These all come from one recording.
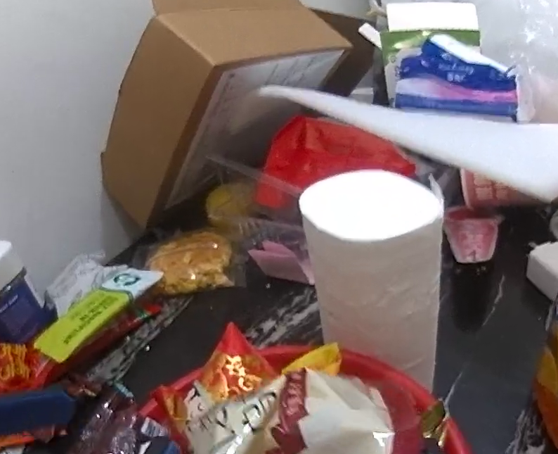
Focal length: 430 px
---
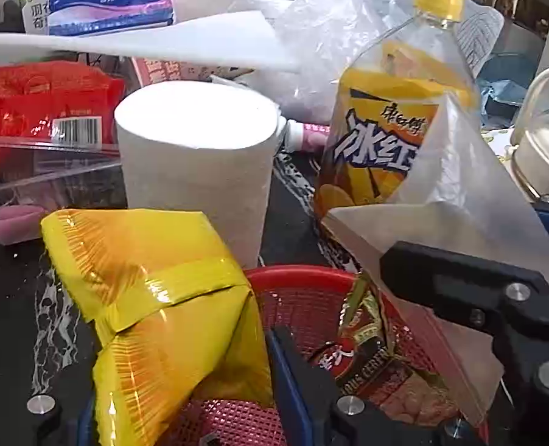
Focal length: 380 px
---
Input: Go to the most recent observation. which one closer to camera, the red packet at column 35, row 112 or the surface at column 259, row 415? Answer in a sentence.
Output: The surface at column 259, row 415 is nearer the lens.
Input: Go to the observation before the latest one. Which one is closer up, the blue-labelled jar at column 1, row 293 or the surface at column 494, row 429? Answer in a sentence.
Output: The surface at column 494, row 429 is in front.
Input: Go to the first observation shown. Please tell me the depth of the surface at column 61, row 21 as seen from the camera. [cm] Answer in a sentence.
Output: It's roughly 41.2 cm from the lens.
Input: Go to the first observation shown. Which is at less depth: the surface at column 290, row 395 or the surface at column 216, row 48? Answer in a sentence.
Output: Pretty sure it's the surface at column 290, row 395.
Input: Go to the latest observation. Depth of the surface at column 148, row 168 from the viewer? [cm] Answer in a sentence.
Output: It's roughly 15.1 cm from the lens.
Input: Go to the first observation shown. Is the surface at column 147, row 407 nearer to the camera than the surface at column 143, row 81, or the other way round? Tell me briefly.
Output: Should be the surface at column 147, row 407.
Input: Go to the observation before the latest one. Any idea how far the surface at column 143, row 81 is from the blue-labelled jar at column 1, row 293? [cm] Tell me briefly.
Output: Just about 23.1 cm.
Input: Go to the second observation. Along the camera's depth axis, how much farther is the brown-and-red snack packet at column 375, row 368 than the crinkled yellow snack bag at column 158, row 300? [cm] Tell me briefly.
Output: About 7.4 cm.
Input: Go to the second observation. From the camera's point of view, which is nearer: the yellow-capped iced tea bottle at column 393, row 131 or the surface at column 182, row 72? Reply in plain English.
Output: The yellow-capped iced tea bottle at column 393, row 131, by the look of it.
